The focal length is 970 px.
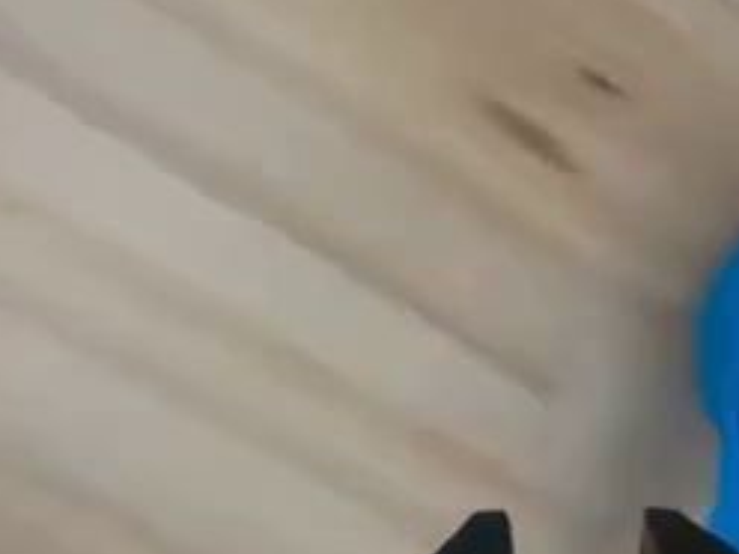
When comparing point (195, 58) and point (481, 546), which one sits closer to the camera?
point (481, 546)

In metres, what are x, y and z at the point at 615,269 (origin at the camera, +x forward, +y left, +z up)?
(0.239, -0.062, 0.002)

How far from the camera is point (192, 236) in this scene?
0.800 ft

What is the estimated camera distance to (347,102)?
236 mm

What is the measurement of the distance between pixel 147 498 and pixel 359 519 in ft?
0.180

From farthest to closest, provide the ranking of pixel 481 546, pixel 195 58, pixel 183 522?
pixel 183 522
pixel 195 58
pixel 481 546

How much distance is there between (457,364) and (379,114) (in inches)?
2.52

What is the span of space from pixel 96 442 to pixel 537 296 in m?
0.118

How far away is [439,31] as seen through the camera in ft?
0.760

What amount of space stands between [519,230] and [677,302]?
44 millimetres

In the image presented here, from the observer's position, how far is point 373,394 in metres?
0.248

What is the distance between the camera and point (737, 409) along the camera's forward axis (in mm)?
199

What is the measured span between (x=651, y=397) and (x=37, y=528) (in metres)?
0.163

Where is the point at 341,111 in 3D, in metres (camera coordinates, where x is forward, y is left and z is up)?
(0.236, 0.006, 0.038)

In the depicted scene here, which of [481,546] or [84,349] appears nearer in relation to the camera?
[481,546]

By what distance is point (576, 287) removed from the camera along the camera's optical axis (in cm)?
24.0

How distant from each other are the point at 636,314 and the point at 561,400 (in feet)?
0.096

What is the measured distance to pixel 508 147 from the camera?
0.236 m

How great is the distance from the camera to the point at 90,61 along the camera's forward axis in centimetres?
23.7

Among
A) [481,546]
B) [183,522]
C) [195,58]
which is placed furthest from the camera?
[183,522]

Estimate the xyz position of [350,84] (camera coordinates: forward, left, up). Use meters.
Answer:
(0.235, 0.004, 0.044)

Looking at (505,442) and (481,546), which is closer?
(481,546)

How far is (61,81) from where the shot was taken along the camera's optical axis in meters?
0.239
